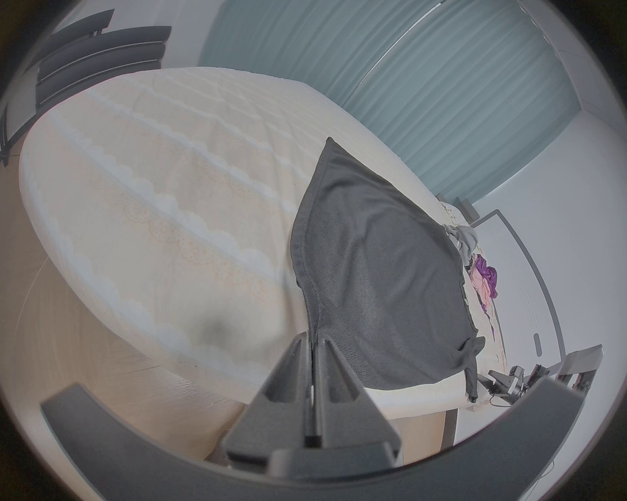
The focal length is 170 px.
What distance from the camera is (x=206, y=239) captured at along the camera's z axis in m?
0.114

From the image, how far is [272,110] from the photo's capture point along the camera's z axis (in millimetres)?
297

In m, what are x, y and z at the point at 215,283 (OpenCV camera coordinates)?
(-0.067, 0.022, 0.105)

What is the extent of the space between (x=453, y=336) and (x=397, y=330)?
206mm

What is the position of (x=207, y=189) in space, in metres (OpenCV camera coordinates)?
(-0.094, -0.055, 0.132)

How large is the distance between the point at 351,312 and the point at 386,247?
134 mm

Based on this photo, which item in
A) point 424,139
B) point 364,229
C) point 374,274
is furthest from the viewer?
point 424,139

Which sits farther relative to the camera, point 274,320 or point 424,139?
point 424,139

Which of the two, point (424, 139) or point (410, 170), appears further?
point (424, 139)

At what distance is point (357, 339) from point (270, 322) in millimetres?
82

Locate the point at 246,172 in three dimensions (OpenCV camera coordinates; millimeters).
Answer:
(-73, -86, 168)

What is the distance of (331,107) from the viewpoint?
72.5cm

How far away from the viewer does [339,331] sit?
0.135m

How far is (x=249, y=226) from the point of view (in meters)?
0.141

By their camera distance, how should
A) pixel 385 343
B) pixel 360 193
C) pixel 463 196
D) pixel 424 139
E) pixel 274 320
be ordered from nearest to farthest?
pixel 274 320 → pixel 385 343 → pixel 360 193 → pixel 424 139 → pixel 463 196

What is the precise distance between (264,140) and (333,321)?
0.830ft

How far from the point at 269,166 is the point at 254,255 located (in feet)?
0.409

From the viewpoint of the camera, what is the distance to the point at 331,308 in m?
0.143

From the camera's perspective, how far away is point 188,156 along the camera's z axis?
133 mm

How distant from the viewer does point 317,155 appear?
27.9 cm

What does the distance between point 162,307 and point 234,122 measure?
0.260 m

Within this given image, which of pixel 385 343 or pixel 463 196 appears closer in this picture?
pixel 385 343

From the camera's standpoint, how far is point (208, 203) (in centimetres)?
12.7
